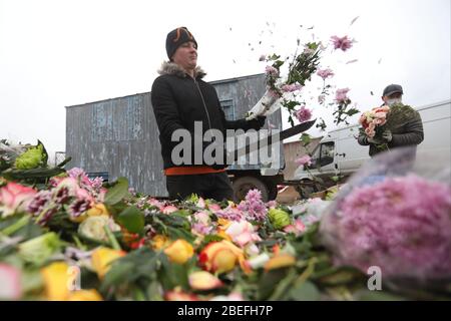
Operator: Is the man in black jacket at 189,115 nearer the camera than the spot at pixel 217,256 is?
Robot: no
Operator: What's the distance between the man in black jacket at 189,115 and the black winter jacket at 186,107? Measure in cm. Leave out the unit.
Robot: 5.3
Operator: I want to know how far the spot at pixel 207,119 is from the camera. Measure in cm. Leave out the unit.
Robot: 286.6
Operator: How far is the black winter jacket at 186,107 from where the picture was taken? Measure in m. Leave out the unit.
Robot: 2.830
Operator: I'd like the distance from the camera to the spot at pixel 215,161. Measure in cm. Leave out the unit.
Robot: 273.4
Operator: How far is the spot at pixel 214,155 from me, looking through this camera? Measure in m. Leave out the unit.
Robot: 2.750
